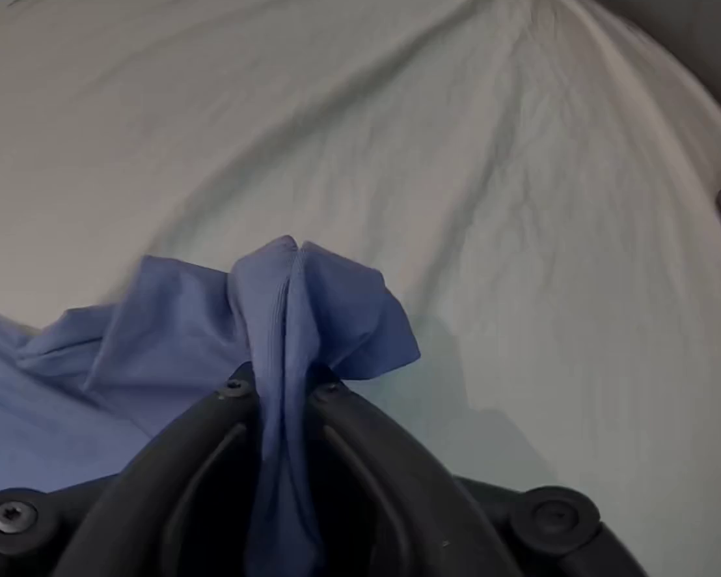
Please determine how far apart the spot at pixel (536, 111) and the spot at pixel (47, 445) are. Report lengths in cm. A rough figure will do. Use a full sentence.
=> Taking depth into account, the spot at pixel (536, 111) and the spot at pixel (47, 445) are 34 centimeters apart.
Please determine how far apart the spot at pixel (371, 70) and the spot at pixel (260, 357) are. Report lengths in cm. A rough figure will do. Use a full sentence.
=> Taking depth into account, the spot at pixel (371, 70) and the spot at pixel (260, 357) are 23 centimeters apart.
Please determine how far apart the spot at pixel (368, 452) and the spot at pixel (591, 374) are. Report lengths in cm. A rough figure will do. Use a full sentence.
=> Taking depth into account, the spot at pixel (368, 452) and the spot at pixel (591, 374) are 13 centimeters apart.
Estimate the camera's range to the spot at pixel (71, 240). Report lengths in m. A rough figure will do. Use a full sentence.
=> Measured from the camera, the spot at pixel (71, 240) is 0.15 meters away.
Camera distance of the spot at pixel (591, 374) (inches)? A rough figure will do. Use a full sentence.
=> In this image, the depth of the spot at pixel (591, 374) is roughly 6 inches.
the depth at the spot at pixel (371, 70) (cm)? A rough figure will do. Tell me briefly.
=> The depth of the spot at pixel (371, 70) is 24 centimeters.
